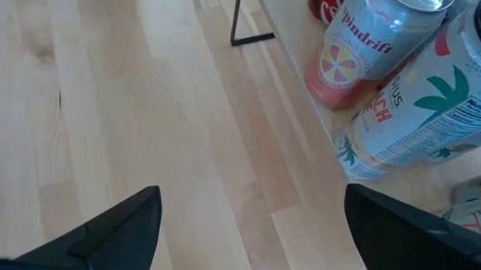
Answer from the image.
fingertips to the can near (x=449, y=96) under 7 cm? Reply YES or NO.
NO
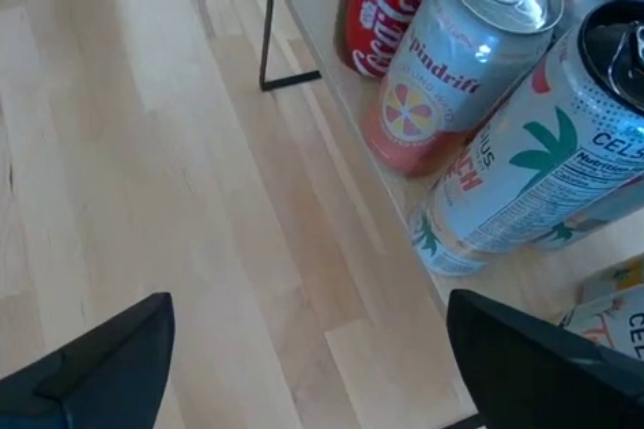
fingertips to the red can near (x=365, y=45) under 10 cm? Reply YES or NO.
NO
